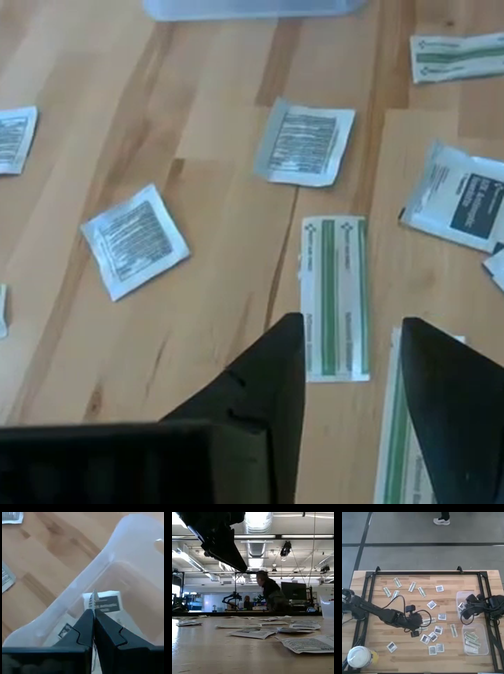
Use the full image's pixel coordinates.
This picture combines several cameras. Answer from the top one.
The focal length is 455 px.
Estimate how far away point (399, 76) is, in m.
0.288
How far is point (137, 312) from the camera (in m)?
0.250
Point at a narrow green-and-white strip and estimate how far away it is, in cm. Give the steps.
Pixel: (336, 296)
Endpoints: (331, 216), (335, 381)
Apparent size = sqrt((335 - 331)^2 + (381 - 216)^2) = 165 px
Actual size: about 8.9 cm
Distance = focal length * actual size / apparent size = 455 * 8.9 / 165 = 24.5 cm
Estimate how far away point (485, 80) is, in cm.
27.5
